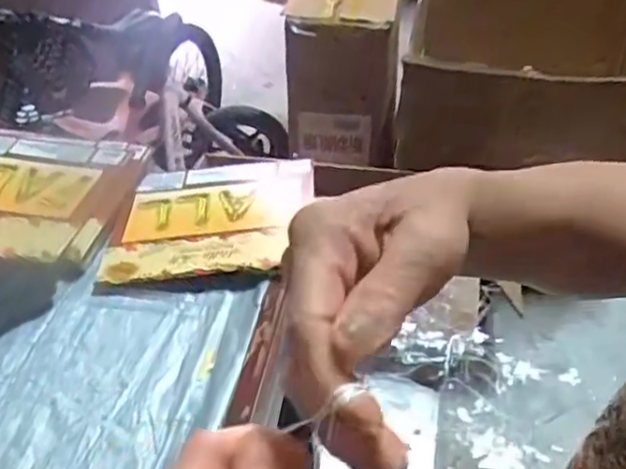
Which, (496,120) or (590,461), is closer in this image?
(590,461)

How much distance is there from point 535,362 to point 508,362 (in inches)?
9.97

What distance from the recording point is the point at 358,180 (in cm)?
148.1

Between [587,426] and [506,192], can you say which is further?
[587,426]

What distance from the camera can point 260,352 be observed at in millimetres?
481

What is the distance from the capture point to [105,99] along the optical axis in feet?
4.698

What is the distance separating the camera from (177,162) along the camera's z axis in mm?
1691

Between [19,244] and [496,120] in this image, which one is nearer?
[19,244]

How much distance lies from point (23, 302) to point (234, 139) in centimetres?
131.1

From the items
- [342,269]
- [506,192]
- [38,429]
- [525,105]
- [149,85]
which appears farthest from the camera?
[149,85]

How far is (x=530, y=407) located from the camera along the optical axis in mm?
1323

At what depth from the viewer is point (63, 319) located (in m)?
0.533

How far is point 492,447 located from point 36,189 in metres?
0.972

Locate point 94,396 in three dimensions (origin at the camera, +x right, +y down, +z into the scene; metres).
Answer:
(-0.162, 0.120, 0.473)

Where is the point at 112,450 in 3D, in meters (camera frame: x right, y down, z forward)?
(-0.137, 0.149, 0.439)

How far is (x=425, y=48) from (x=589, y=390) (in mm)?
777

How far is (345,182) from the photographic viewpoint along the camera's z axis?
144.9 centimetres

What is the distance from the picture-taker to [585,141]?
4.554 feet

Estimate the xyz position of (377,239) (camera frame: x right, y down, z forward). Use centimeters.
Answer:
(2.7, 0.2, 27.2)

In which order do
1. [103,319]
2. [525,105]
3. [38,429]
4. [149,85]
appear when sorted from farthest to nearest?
[149,85] > [525,105] > [103,319] > [38,429]

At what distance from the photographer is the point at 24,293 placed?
54.7cm

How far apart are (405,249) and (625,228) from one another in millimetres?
217

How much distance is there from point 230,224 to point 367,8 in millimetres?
2011
